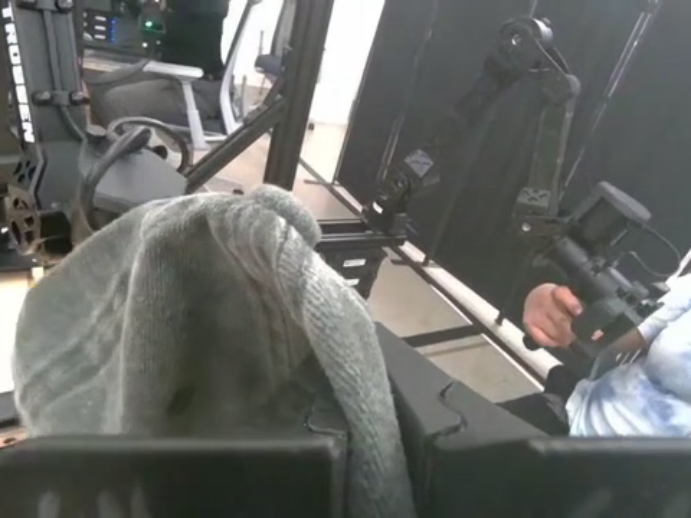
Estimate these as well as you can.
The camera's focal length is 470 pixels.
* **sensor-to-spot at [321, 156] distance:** 12 feet
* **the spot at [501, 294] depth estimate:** 8 feet
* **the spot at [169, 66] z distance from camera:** 7 feet
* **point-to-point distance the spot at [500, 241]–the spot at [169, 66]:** 6 feet
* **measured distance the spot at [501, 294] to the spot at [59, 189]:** 7 feet
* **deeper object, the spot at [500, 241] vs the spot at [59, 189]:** the spot at [500, 241]
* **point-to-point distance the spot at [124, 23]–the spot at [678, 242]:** 8 feet
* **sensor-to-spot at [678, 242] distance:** 6 feet
